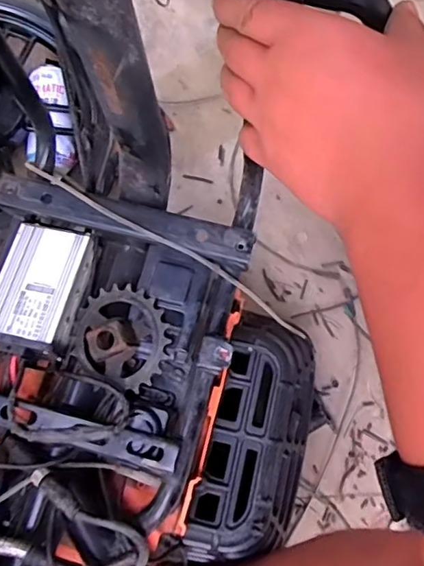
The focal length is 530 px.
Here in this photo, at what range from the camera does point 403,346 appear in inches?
7.46

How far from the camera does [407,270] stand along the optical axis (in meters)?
0.187

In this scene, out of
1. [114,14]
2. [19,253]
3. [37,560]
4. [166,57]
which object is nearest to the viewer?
[114,14]

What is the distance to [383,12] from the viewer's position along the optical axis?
0.861ft

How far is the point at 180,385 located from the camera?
467 millimetres

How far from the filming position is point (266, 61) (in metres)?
0.242

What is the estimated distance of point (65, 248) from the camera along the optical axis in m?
0.472

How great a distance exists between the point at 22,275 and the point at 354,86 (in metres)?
0.347

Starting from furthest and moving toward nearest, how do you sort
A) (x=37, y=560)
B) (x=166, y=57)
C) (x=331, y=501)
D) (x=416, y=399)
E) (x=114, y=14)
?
(x=166, y=57)
(x=331, y=501)
(x=37, y=560)
(x=114, y=14)
(x=416, y=399)

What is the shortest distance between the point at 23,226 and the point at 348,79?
35.3 cm

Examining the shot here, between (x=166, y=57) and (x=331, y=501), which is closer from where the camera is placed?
(x=331, y=501)

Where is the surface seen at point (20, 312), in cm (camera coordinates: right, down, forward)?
(-15.7, 2.3, 45.7)

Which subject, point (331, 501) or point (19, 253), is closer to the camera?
point (19, 253)

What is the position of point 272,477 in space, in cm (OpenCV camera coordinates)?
(5.6, 17.5, 49.9)

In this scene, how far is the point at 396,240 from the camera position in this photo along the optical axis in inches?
7.54

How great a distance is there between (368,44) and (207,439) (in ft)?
1.209

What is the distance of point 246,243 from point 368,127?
24.9 centimetres

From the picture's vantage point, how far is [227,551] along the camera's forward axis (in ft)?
1.602

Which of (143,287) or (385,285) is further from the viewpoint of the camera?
(143,287)

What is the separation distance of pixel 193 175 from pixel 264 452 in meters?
0.422

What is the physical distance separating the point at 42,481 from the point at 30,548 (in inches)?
1.76

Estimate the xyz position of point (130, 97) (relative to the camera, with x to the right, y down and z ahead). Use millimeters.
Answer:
(-57, -129, 367)

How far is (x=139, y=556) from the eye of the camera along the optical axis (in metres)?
0.412
